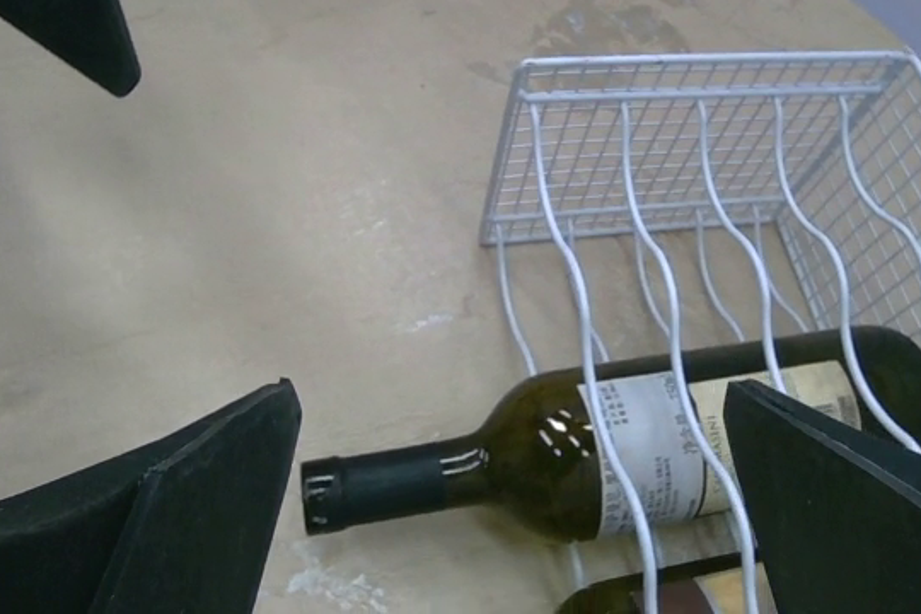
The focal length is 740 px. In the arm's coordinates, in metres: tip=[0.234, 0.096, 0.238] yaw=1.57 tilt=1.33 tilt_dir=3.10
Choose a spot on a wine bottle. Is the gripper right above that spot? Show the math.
Wine bottle: at (527, 464)
Spot straight below the gripper: (427, 574)
Error right in the image ≈ 0.034 m
Error up in the image ≈ 0.032 m
Image right, in the arm's axes = (cos(yaw), sin(yaw)) = (cos(1.57), sin(1.57)) = (0.001, 1.000)
Image up, in the arm's axes = (-sin(yaw), cos(yaw)) = (-1.000, 0.001)
Move = error right × image right + error up × image up = 0.034 × (0.001, 1.000) + 0.032 × (-1.000, 0.001) = (-0.032, 0.034) m
Goal = tip + move = (0.234, 0.096) + (-0.032, 0.034) = (0.202, 0.130) m
Distance to move = √((-0.032)² + 0.034²) = 0.047 m
Lined up (within 0.02 m)? 0.047 ≥ 0.02, so no
